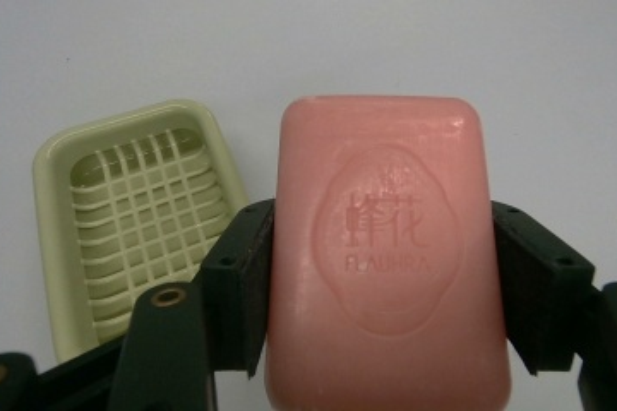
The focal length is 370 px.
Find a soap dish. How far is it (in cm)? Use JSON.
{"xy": [139, 190], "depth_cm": 18.3}
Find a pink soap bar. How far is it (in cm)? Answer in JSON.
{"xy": [386, 338], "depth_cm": 7.1}
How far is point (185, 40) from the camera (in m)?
0.249
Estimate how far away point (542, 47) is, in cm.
26.9
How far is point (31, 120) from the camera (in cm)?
21.5
